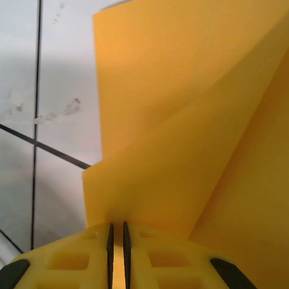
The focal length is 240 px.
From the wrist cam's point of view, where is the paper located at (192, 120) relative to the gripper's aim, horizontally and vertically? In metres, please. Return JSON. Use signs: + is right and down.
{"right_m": 0.026, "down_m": -0.043}
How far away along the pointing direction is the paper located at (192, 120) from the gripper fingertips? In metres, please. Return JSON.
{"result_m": 0.013}
